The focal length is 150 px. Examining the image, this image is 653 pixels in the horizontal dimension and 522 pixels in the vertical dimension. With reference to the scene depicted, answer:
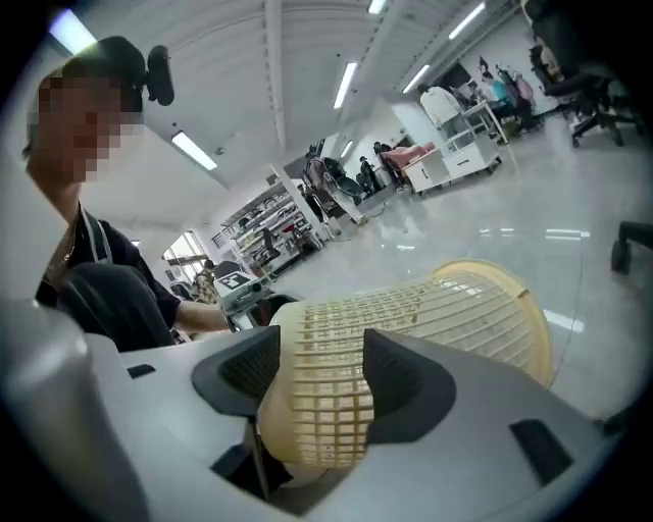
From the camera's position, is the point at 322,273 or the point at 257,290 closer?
the point at 257,290

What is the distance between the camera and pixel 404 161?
1979 mm

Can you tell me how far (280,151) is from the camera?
12.451 ft

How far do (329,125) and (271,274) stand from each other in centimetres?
471.2

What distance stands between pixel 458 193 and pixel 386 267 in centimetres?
104.5

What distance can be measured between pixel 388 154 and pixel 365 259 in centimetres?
218.3

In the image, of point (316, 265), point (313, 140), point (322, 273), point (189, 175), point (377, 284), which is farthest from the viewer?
point (313, 140)

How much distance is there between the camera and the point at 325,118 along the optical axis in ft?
11.552

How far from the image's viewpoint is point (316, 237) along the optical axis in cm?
329.9

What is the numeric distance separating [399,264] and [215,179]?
4.285 metres

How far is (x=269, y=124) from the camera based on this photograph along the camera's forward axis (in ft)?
8.870

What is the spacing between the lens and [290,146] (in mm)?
3888

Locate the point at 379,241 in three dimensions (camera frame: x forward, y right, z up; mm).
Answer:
(1308, 491, 130)

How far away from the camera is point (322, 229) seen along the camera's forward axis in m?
3.275

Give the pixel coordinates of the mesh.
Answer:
(408,317)

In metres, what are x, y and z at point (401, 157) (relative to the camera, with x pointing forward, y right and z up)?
(1.989, 1.205, 1.521)

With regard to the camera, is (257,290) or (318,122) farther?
(318,122)

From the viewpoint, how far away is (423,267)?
59.3 cm
